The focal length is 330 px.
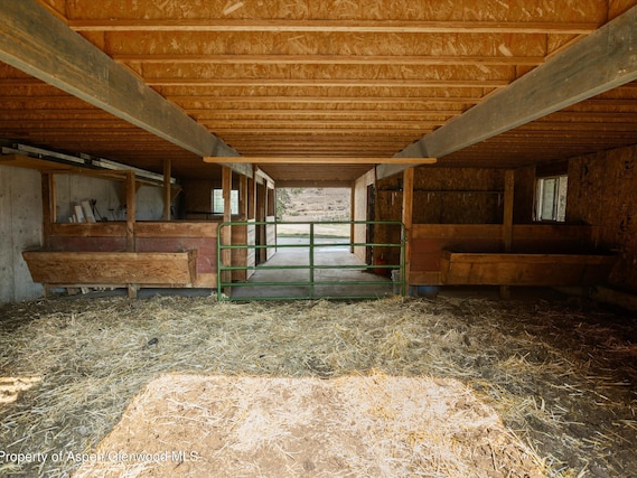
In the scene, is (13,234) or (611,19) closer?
(611,19)

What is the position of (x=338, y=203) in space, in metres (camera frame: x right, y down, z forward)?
(1.50, -2.72, 25.22)

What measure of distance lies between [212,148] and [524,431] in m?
4.27

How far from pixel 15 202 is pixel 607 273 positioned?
8942 mm

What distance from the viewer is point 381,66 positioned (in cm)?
251

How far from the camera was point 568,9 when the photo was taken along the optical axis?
1.79 m

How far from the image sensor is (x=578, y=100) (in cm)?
211

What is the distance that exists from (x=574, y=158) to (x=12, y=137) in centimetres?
909

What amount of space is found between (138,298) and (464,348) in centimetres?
460

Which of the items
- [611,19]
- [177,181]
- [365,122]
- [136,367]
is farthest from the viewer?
[177,181]

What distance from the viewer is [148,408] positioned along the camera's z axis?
2.27 metres

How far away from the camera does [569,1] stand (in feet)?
5.82

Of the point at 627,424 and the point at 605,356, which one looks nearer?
the point at 627,424

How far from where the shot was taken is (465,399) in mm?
2457

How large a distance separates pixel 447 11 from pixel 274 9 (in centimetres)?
92

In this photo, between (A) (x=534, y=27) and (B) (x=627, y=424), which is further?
(B) (x=627, y=424)

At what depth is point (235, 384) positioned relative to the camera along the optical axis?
8.62 ft

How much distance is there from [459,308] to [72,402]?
4486mm

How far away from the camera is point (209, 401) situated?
239cm

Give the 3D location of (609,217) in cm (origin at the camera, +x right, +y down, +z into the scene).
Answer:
(471, -34, 549)

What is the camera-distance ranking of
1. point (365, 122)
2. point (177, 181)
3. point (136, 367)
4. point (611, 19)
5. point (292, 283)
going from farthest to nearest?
point (177, 181) → point (292, 283) → point (365, 122) → point (136, 367) → point (611, 19)

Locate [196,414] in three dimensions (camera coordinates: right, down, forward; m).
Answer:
(-0.83, 1.19, 2.22)

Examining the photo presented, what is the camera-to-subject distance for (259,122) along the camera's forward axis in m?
3.66
